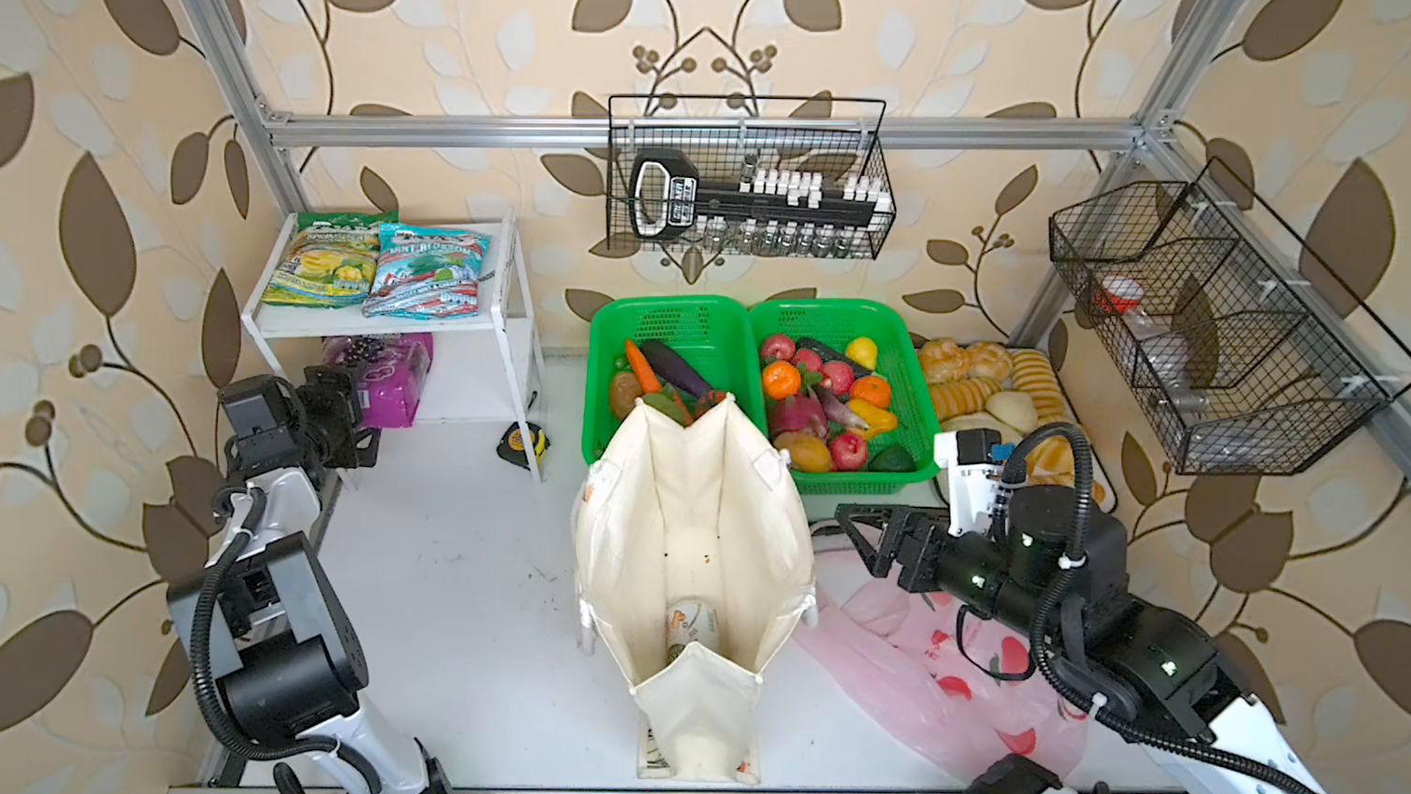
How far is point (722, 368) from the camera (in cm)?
118.0
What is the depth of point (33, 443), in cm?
61.3
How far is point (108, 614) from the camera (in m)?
0.691
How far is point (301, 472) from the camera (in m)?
0.661
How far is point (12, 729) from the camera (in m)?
0.591
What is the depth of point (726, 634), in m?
0.877
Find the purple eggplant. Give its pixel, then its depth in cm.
(666, 360), 116.0 cm
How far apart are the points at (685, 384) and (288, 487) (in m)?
0.650
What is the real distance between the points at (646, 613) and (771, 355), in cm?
50.2
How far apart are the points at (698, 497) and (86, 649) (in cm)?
66.6
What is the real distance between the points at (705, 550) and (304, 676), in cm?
58.0
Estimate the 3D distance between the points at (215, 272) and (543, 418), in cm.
49.5
